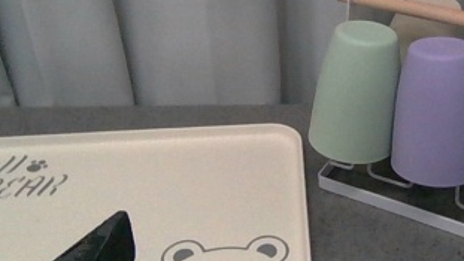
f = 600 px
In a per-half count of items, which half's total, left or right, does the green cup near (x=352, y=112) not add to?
Left

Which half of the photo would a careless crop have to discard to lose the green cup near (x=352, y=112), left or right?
Right

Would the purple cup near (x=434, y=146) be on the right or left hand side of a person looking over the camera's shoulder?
Right

